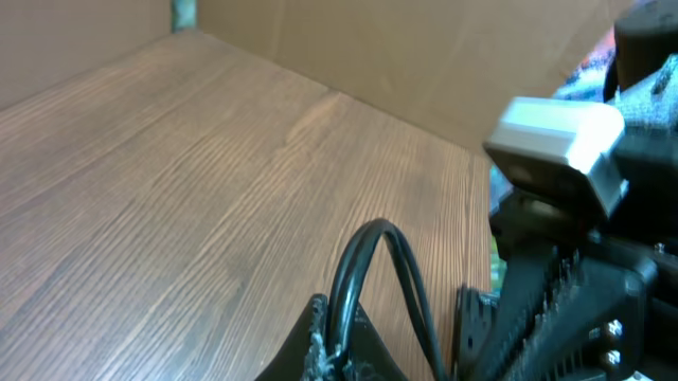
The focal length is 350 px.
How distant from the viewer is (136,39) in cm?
70.1

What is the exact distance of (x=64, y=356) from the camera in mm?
339

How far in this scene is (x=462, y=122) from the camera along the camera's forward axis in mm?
775

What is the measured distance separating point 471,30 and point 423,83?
0.455 ft

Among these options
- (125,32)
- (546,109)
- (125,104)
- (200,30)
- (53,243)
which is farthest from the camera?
(200,30)

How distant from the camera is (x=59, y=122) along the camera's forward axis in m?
0.526

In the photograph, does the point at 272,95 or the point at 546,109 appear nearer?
the point at 546,109

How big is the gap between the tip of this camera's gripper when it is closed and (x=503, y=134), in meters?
0.095

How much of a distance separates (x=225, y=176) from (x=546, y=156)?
19.83 inches

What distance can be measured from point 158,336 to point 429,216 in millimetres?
458

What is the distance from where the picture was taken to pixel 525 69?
666 mm

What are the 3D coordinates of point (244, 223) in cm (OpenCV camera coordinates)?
(-14.0, 4.8, 50.4)

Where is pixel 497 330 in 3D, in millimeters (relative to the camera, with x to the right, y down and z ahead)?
(68, 60, 147)

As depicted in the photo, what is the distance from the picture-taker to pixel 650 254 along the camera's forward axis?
0.448ft

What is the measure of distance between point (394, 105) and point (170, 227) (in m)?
0.552

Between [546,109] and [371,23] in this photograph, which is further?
[371,23]

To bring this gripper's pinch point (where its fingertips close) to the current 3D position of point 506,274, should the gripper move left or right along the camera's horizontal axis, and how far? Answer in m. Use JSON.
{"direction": "right", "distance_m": 0.078}

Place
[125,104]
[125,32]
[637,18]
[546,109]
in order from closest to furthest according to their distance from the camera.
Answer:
[546,109] → [637,18] → [125,104] → [125,32]

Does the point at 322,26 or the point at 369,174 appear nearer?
the point at 369,174

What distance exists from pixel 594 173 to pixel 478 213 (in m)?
0.596

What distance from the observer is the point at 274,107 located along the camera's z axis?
0.714 metres

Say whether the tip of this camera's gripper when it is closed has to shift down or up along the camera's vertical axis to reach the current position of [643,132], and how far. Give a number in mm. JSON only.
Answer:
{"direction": "up", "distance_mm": 52}

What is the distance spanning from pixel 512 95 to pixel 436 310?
1.553ft

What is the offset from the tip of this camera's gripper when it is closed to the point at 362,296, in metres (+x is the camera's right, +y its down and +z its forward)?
(0.033, 0.114, 0.385)

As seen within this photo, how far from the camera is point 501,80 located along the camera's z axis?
69.3cm

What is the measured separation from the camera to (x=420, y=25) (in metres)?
0.678

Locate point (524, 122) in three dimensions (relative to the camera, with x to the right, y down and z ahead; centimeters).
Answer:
(7.1, -2.6, 13.1)
